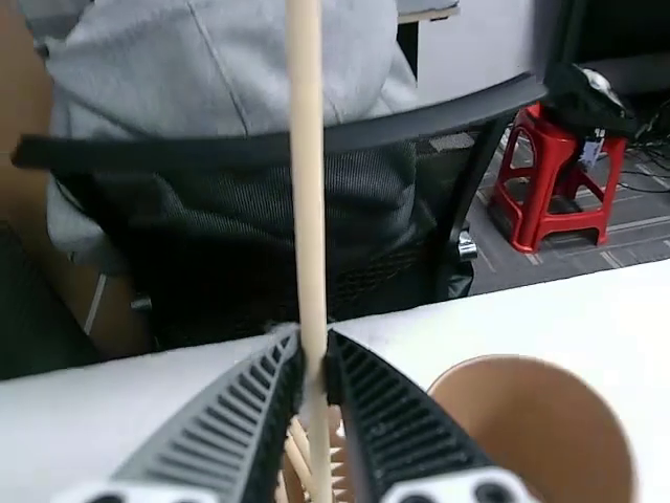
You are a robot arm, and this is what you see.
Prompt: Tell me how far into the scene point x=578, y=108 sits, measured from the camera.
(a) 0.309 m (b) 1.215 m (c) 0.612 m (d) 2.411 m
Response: (b) 1.215 m

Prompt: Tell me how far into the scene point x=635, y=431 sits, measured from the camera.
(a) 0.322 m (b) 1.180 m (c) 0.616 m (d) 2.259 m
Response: (a) 0.322 m

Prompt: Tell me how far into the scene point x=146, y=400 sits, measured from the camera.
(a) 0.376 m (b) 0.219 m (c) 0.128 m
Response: (a) 0.376 m

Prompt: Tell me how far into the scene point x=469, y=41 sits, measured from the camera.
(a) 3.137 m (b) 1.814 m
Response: (b) 1.814 m

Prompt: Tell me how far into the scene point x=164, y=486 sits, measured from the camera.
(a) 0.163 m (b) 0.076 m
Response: (b) 0.076 m

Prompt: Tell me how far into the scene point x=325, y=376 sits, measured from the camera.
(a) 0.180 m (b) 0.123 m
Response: (b) 0.123 m

